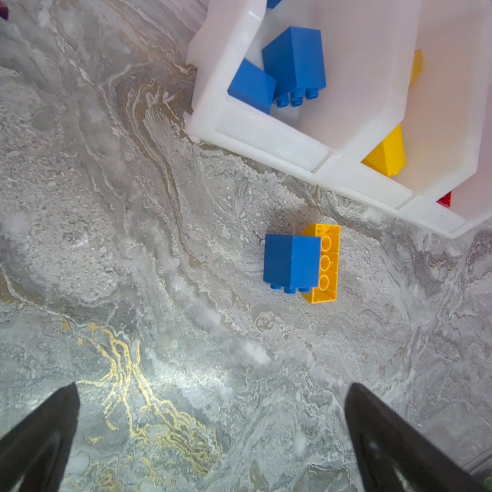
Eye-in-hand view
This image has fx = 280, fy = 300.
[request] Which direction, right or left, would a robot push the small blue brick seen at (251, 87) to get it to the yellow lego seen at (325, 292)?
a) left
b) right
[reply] b
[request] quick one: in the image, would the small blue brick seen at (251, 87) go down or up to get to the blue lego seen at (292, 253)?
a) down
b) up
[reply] a
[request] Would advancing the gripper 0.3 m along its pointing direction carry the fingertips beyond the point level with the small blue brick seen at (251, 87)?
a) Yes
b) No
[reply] a
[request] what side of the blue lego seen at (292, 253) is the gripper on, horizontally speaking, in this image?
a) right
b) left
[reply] b
